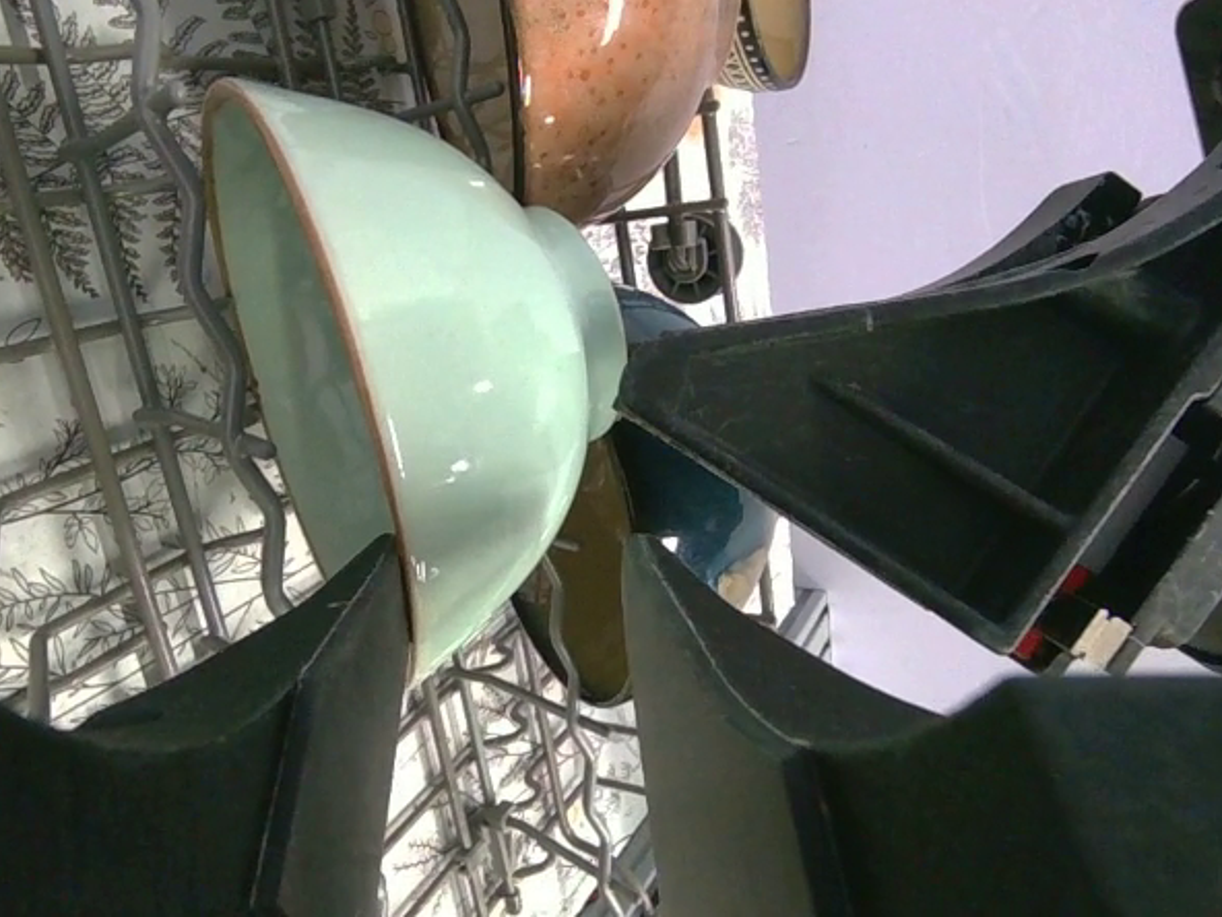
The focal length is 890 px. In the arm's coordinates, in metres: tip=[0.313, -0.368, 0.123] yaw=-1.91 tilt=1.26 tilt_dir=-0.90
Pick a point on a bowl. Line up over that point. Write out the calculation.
Bowl: at (424, 306)
Spot straight below the gripper: (516, 542)
Error right in the picture ≈ -0.024 m
Error up in the picture ≈ 0.036 m
Picture right, in the arm's axes = (cos(yaw), sin(yaw)) = (cos(-1.91), sin(-1.91)) = (-0.333, -0.943)
Picture up, in the arm's axes = (-sin(yaw), cos(yaw)) = (0.943, -0.333)
Move = error right · picture right + error up · picture up = -0.024 · (-0.333, -0.943) + 0.036 · (0.943, -0.333) = (0.042, 0.011) m
Target = tip + move = (0.313, -0.368) + (0.042, 0.011) = (0.355, -0.357) m
Length of the move = √(0.042² + 0.011²) = 0.043 m
Lined up to begin with (within 0.02 m)? 0.043 ≥ 0.02, so no
